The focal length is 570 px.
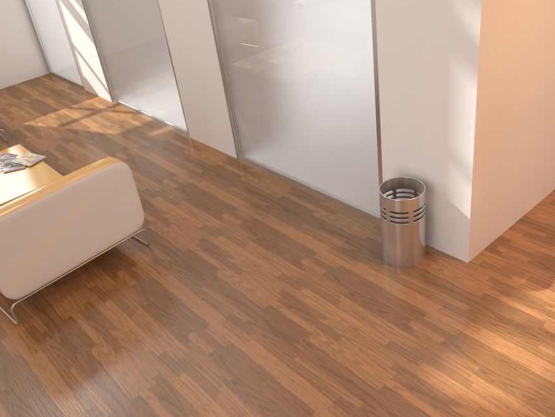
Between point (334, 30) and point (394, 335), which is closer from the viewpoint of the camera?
point (394, 335)

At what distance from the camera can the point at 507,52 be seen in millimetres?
2680

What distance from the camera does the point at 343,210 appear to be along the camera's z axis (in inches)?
148

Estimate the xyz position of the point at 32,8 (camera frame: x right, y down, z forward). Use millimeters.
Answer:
(-2947, -2400, 6857)

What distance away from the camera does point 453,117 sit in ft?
9.14

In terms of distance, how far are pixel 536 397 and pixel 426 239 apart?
1.15 meters

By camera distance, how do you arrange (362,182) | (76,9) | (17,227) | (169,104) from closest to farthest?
(17,227) → (362,182) → (169,104) → (76,9)

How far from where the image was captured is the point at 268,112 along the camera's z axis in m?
4.03

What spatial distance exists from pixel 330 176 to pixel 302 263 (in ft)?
2.41

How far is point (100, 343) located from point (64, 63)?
4806mm

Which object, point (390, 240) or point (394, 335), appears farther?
point (390, 240)

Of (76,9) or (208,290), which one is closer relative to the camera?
(208,290)

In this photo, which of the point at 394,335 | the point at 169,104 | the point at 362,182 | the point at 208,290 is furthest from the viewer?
the point at 169,104

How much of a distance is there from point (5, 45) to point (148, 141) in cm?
312

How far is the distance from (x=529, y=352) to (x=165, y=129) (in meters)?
3.80

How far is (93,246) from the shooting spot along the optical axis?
337 centimetres

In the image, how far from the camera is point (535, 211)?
348 centimetres

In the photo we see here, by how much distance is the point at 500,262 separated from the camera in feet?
10.2

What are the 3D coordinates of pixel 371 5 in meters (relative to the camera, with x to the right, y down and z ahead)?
(0.48, -1.04, 2.88)

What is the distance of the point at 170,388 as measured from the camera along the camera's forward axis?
8.83 ft

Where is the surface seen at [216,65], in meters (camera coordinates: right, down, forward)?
(-0.46, -1.07, 4.24)

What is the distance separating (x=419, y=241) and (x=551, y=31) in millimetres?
1302

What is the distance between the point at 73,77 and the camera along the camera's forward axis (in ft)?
22.3
